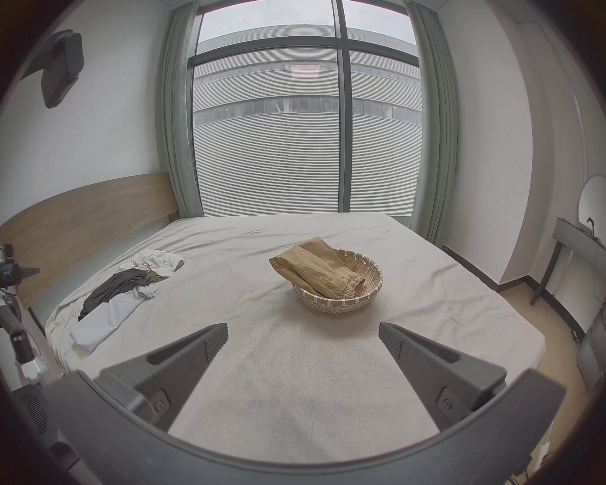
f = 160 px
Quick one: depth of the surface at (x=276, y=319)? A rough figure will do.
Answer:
approximately 40 cm
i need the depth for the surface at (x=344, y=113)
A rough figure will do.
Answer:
approximately 110 cm
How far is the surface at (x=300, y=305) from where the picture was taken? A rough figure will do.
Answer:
approximately 44 cm
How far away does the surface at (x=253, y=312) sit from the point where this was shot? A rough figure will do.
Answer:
approximately 42 cm
